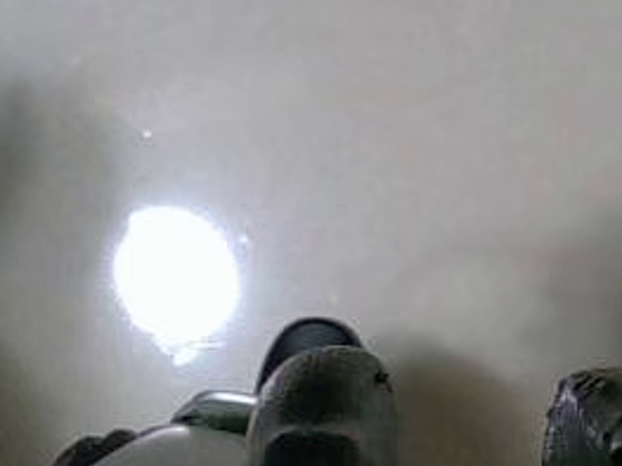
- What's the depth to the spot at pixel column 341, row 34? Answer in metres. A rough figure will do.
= 0.63
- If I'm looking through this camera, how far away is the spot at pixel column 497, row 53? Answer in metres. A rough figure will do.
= 0.62
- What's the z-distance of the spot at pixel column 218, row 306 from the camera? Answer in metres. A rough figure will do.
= 0.63
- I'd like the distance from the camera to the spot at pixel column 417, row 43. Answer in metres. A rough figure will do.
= 0.63
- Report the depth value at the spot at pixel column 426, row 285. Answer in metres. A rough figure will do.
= 0.62
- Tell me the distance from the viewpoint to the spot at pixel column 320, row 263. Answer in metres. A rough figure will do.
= 0.63
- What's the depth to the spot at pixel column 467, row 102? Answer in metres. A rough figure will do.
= 0.62
